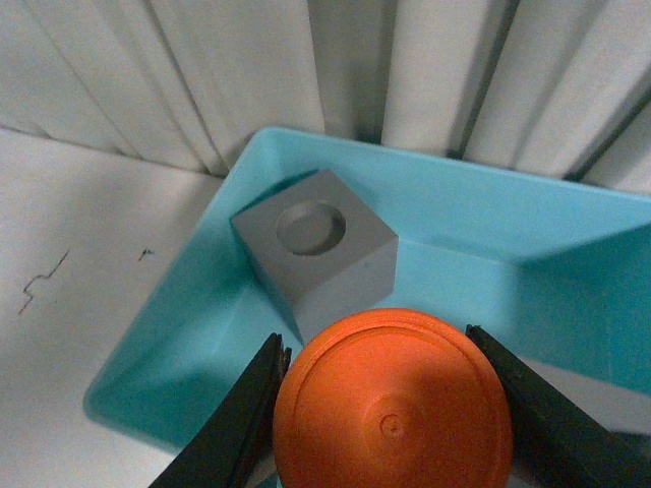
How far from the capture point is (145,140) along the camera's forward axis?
0.429m

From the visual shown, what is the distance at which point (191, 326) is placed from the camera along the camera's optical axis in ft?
0.950

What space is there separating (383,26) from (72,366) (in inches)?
13.66

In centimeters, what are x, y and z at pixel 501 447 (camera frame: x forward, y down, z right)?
(7.4, 3.7, 3.2)

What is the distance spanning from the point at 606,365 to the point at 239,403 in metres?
0.329

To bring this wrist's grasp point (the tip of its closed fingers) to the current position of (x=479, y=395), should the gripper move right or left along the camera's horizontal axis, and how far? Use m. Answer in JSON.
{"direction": "right", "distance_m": 0.022}

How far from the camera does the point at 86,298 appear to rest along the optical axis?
0.364 metres

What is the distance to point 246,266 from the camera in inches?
13.73

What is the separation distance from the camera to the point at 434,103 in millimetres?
265

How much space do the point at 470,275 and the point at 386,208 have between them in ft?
0.306

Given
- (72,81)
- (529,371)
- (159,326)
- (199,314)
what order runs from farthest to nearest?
(72,81), (199,314), (159,326), (529,371)

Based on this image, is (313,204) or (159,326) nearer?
(159,326)

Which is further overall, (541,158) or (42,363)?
(42,363)

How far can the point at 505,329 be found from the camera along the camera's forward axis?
324 mm

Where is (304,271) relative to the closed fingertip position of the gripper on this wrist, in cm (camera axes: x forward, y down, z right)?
(17.0, -0.7, -2.2)

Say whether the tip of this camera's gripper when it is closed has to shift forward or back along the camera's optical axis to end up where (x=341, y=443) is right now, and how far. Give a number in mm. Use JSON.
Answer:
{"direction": "back", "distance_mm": 24}

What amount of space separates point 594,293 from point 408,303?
0.155 meters

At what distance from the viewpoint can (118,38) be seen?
1.029 feet

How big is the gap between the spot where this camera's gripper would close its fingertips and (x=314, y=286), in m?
0.164

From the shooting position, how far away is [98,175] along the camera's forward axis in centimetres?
45.1

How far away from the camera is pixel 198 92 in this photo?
1.070 ft

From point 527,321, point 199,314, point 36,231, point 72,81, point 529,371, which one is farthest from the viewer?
point 36,231

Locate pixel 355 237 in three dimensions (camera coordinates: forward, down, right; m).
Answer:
(0.284, -0.008, 0.021)

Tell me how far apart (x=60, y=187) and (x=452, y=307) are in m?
0.428

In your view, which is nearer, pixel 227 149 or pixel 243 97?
pixel 243 97

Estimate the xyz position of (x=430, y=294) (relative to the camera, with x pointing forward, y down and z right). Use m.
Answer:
(0.345, 0.039, 0.089)

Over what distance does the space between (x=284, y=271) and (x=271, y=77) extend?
0.141 m
